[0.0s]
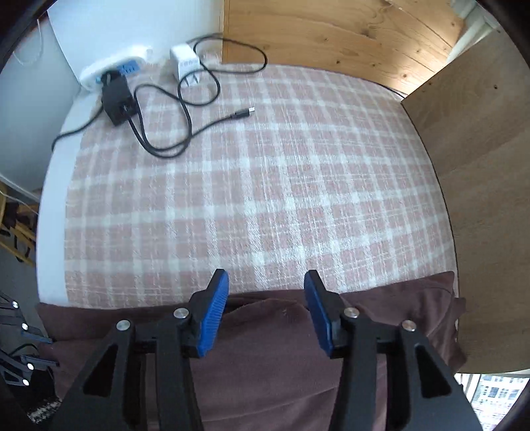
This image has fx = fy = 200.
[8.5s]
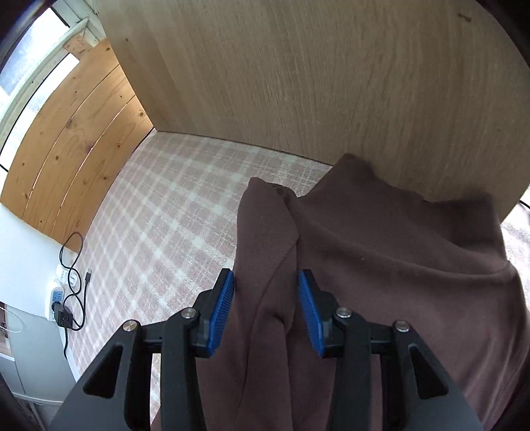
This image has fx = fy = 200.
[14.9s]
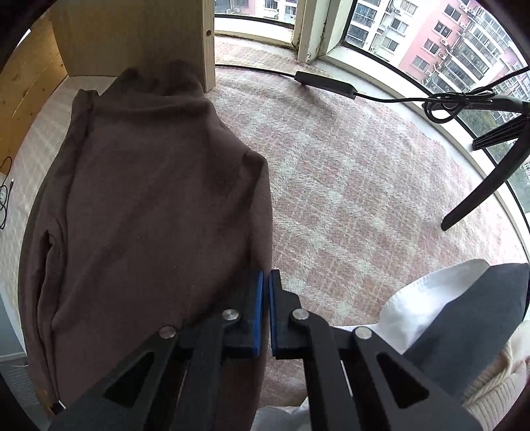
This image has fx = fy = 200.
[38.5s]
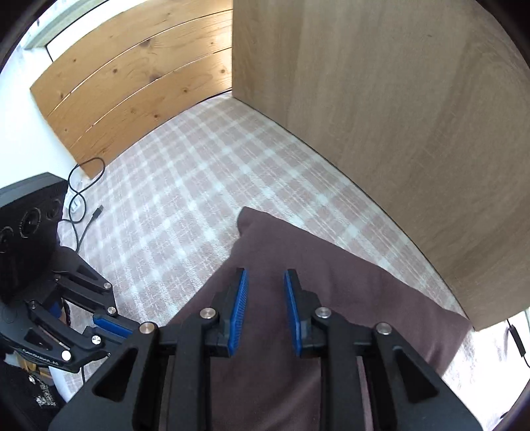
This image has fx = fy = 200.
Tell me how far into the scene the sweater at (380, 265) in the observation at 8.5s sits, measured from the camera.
14.6 centimetres
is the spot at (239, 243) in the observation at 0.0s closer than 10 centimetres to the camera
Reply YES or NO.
NO
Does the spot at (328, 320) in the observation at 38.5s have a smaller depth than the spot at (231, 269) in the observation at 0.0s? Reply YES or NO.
YES
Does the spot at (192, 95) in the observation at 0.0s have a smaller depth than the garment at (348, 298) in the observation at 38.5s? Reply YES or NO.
NO
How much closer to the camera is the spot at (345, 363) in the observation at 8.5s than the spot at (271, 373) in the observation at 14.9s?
8.9 centimetres
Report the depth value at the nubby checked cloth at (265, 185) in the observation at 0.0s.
22.3 centimetres
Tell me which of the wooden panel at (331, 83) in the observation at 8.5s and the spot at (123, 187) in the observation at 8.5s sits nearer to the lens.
the wooden panel at (331, 83) in the observation at 8.5s
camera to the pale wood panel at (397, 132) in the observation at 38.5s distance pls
14.9 centimetres
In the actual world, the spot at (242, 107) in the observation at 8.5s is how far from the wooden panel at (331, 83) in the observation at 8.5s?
11.0 centimetres
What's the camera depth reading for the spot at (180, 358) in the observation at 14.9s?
6.0 centimetres
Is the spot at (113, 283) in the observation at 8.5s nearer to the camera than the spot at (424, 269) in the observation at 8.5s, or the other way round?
the spot at (424, 269) in the observation at 8.5s
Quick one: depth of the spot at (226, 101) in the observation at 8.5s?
20.3 centimetres
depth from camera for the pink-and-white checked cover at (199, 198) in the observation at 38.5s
23.2 centimetres
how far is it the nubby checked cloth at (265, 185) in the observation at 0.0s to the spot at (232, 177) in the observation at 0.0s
3.7 centimetres
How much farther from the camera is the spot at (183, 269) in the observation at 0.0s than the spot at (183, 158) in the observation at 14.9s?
2.6 centimetres
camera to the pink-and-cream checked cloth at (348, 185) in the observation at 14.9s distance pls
17.7 centimetres
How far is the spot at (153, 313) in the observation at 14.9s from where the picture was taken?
13.6 centimetres
